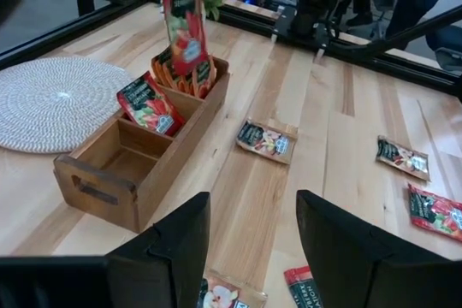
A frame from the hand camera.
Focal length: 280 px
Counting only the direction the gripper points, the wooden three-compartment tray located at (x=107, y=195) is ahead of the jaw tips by 0.11 m.
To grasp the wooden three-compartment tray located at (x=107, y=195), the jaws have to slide left.
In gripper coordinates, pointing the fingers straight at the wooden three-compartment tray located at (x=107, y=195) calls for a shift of 0.11 m to the left and 0.05 m down.
